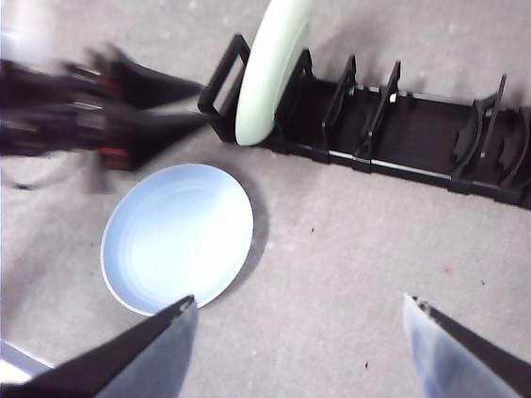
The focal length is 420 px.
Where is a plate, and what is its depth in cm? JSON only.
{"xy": [176, 237], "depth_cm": 54.3}
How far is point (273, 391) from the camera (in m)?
0.449
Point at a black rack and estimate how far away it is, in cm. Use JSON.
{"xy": [482, 148], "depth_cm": 45.1}
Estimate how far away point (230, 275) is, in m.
0.499
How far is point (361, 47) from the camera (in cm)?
59.9
